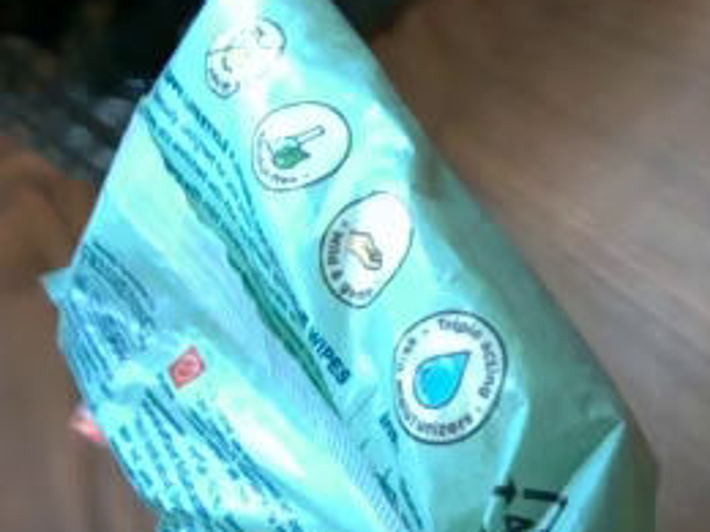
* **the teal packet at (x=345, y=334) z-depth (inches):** 3.8
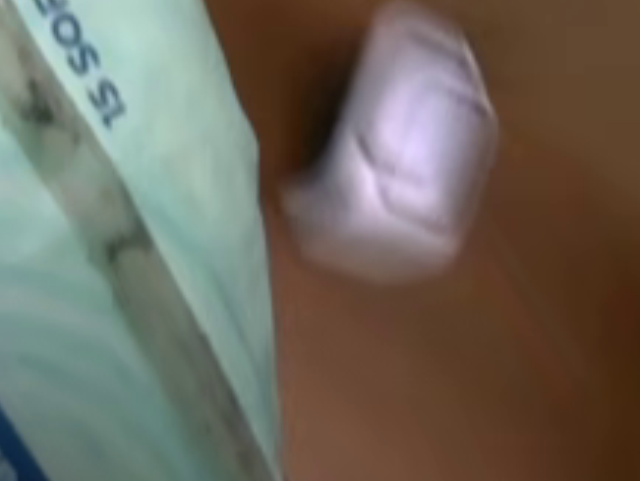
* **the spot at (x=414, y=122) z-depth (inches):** 23.2
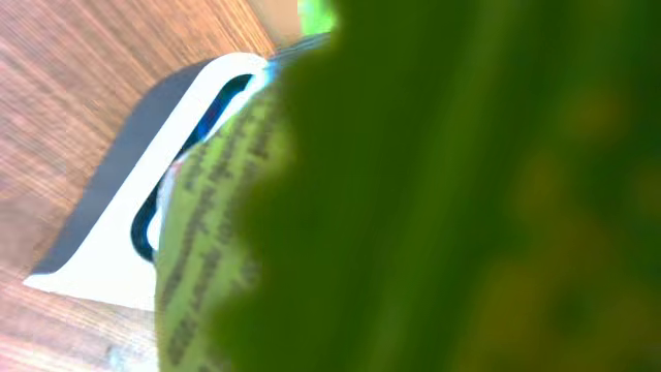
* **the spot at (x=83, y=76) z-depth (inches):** 6.4
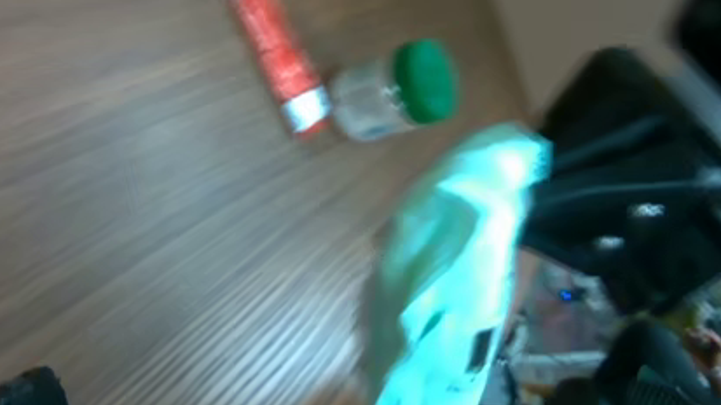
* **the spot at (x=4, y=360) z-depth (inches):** 9.5
